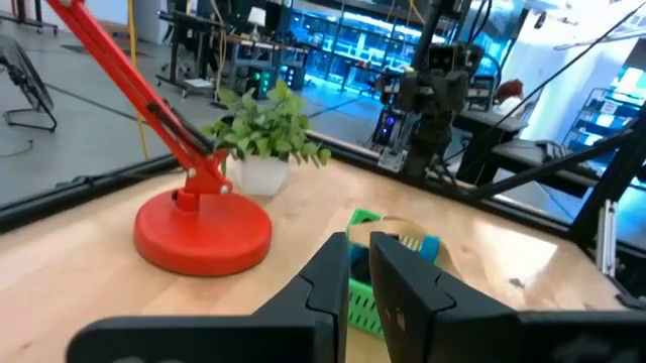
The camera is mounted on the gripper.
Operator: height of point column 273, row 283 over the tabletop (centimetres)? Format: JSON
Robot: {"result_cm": 0.0}
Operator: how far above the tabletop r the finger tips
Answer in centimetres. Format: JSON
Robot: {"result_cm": 17.7}
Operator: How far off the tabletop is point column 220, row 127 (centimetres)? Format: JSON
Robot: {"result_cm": 8.7}
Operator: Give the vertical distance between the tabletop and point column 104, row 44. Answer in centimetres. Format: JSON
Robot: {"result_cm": 17.8}
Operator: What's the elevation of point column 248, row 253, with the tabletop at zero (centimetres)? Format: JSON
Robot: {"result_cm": 1.9}
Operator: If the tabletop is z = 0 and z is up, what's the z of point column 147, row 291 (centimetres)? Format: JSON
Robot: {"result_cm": 0.0}
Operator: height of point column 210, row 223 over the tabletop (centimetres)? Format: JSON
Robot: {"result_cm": 2.8}
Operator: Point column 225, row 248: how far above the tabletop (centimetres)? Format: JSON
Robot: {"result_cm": 2.6}
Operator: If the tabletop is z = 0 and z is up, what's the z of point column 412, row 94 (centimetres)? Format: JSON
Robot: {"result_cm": 19.2}
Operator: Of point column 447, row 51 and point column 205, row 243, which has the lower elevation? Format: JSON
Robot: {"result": "point column 205, row 243"}
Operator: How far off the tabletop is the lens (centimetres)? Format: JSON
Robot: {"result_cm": 23.5}
